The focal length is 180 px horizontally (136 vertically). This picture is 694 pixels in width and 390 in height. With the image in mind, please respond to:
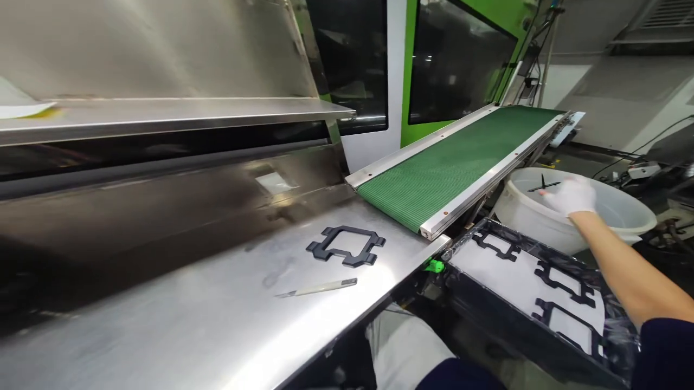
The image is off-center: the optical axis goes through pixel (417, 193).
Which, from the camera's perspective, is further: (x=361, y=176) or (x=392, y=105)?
(x=392, y=105)

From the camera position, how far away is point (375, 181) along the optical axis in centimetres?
64.1

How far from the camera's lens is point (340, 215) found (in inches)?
24.46

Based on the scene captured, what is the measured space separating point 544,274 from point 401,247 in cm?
60.9

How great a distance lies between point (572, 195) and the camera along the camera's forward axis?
45.4 cm

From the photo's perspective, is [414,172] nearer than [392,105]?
Yes

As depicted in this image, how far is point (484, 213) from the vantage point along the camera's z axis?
192.8cm

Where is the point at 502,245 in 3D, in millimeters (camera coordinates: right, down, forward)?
(376, 307, 786)

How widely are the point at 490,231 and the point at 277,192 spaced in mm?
911

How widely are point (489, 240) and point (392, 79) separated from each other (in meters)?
0.98

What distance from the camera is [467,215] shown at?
0.85 m

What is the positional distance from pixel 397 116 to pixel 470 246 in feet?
2.74

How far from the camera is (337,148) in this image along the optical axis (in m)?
0.67

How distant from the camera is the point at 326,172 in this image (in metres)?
0.76

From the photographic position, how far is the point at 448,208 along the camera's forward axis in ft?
1.66

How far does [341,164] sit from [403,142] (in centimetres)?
38.2

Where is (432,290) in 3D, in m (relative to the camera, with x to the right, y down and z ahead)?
(0.093, 0.791, 1.097)

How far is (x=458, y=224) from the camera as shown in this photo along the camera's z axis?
910mm

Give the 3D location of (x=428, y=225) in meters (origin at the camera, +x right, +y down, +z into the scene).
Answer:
(0.029, 0.111, 0.469)

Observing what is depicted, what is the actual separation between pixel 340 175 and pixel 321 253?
1.448 ft
